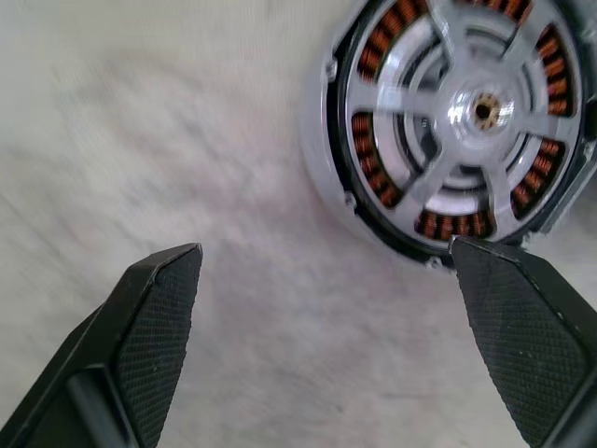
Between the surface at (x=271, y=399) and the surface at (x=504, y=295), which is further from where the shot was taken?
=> The surface at (x=271, y=399) lies farther out.
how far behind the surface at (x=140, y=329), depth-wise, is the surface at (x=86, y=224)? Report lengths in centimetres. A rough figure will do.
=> By about 6 cm.
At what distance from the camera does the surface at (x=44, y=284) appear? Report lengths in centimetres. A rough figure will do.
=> Somewhere near 12 cm.
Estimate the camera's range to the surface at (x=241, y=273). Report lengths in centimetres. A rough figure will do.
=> I'd say 14 cm.
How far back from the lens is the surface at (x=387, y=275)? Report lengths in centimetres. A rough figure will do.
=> It's roughly 15 cm from the lens.
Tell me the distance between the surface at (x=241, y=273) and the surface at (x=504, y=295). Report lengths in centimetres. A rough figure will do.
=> That's roughly 9 cm.
